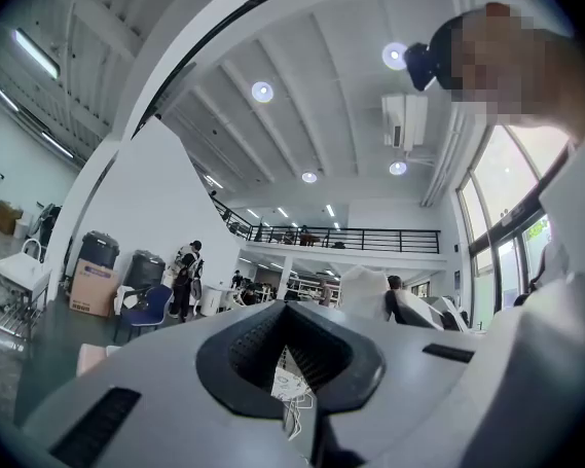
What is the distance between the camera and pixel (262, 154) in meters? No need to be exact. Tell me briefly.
Pixel (262, 154) sits about 5.7 m away.
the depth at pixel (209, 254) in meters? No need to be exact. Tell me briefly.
That's 3.5 m.
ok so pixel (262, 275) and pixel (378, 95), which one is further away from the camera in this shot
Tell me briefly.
pixel (262, 275)
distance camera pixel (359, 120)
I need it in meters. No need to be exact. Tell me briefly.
Close to 3.6 m.
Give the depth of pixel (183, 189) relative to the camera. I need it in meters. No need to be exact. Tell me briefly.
Roughly 2.8 m from the viewpoint.
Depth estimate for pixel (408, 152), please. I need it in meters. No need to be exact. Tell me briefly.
3.3 m or so.
